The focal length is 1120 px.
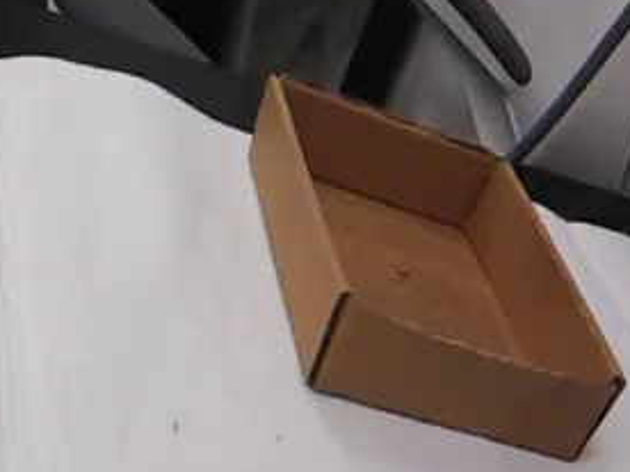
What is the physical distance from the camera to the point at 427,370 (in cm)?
40.0

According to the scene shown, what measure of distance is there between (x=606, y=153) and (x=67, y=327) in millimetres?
433

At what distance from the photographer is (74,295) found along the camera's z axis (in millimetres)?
377

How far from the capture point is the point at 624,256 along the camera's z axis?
624 millimetres

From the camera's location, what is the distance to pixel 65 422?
0.331m

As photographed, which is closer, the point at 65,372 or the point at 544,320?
the point at 65,372

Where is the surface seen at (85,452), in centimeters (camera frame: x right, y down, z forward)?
(-6.7, 6.4, 32.4)

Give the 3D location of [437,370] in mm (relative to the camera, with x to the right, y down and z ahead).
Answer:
(43, 48, 401)

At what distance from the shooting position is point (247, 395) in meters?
0.377

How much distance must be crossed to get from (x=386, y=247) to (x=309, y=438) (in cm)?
15.5

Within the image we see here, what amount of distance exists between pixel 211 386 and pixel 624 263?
31.8 centimetres

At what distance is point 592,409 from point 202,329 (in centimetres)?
14.9

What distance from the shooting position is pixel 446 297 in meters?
0.495

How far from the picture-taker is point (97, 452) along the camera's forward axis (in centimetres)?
32.7

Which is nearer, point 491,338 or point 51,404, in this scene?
point 51,404

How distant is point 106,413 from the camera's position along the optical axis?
34.1 centimetres

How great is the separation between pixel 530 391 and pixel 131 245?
155mm

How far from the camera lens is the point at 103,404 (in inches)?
13.57

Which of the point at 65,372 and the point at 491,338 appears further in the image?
the point at 491,338

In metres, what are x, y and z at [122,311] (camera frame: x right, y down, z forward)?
(-0.066, 0.026, 0.383)

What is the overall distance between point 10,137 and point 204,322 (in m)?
0.106
